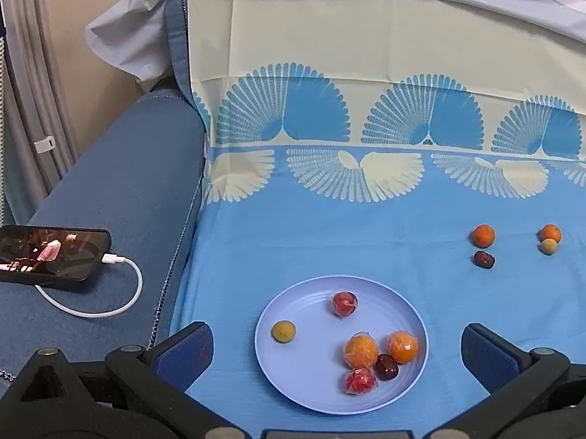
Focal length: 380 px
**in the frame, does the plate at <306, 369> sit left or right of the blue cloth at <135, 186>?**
right

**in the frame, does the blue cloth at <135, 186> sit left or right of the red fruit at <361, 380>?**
left

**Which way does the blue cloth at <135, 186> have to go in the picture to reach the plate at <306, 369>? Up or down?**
down

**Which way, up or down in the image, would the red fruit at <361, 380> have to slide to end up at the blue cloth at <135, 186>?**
up

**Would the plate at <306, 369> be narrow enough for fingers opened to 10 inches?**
Yep

